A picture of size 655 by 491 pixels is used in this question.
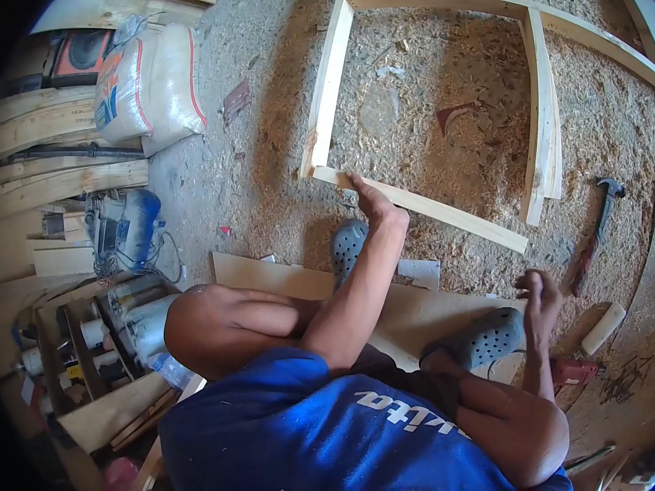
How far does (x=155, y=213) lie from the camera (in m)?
1.208

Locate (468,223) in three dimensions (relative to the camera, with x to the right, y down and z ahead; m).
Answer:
(0.230, -0.036, 0.366)

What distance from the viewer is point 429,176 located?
1.642ft

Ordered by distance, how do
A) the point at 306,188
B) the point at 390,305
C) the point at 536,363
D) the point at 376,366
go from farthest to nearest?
1. the point at 306,188
2. the point at 390,305
3. the point at 376,366
4. the point at 536,363

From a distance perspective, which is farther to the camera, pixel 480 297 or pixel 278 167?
pixel 278 167

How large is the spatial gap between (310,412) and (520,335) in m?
0.470

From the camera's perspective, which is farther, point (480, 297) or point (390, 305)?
point (390, 305)

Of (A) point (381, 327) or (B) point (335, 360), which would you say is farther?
(A) point (381, 327)

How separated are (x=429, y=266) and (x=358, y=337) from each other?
26.6 cm

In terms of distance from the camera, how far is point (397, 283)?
59.8 centimetres

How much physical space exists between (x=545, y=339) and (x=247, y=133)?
999mm

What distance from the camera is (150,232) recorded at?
1226 millimetres

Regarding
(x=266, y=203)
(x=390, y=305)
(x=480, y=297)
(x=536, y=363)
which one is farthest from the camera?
(x=266, y=203)

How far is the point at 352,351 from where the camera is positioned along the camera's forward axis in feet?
1.190

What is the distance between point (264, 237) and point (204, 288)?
0.493 m

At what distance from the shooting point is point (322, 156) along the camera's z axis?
539 mm

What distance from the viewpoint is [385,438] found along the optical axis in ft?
0.621

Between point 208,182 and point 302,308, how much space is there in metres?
0.792

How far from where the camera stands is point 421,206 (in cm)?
40.2

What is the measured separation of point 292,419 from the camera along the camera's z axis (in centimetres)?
17.7

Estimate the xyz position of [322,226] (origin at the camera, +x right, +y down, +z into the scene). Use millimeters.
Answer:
(-13, -53, 692)

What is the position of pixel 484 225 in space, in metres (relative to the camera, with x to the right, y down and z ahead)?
(0.258, -0.032, 0.355)

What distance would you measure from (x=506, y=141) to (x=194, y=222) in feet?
4.036
